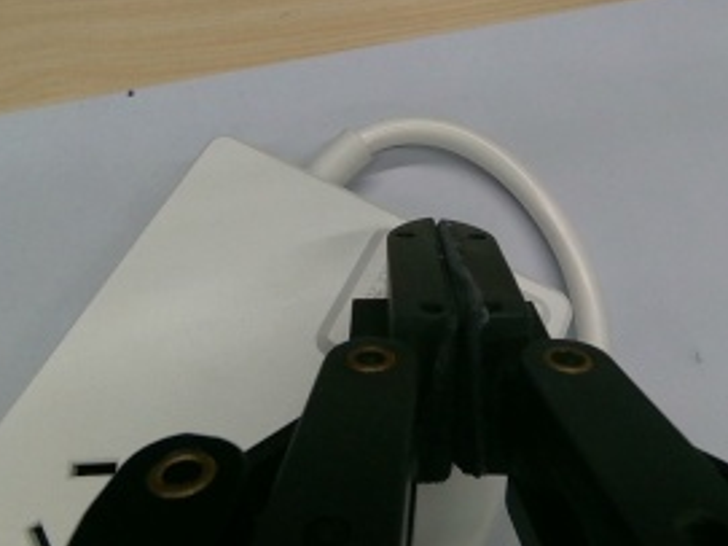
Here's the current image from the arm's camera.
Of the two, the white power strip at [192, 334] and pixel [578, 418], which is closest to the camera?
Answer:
pixel [578, 418]
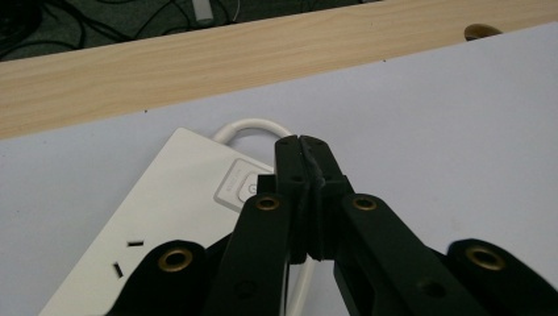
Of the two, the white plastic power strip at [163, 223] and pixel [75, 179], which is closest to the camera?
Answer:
the white plastic power strip at [163, 223]
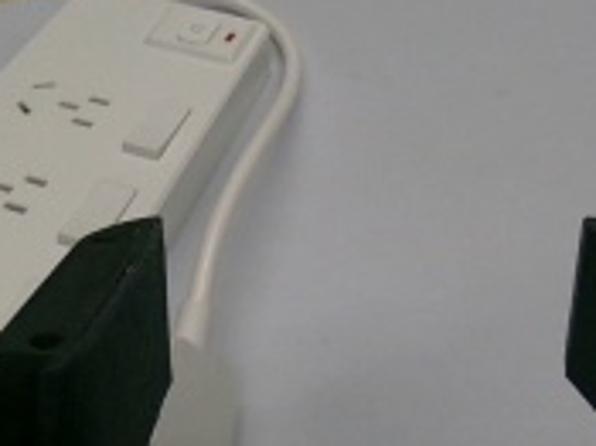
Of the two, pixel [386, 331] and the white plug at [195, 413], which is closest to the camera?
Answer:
the white plug at [195, 413]
